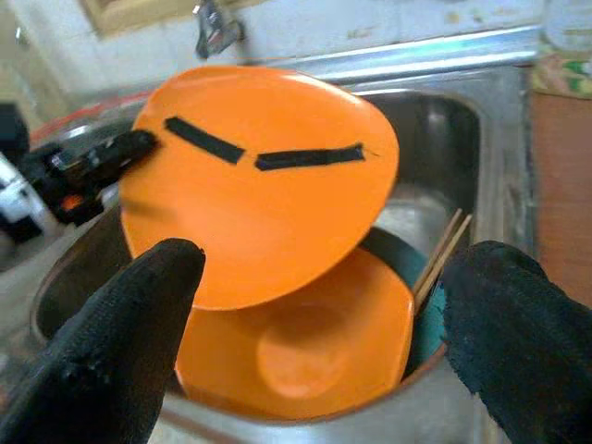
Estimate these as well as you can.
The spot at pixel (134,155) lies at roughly 31.8 cm from the camera.
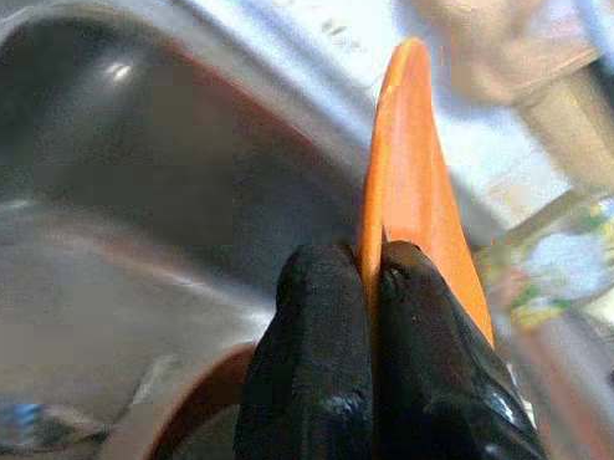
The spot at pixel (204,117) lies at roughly 29.5 cm from the camera.
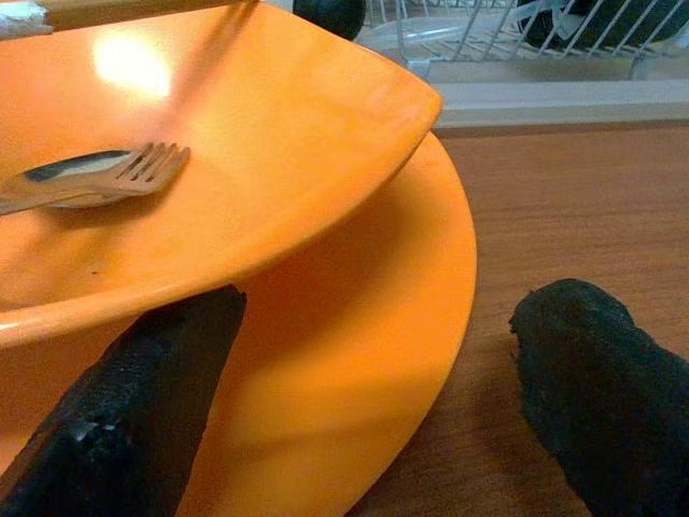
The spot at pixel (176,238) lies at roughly 14.1 cm from the camera.
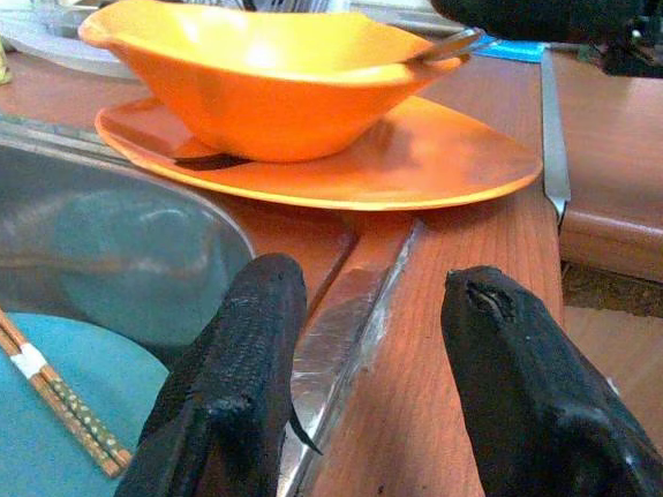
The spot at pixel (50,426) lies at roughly 26.0 cm from the camera.
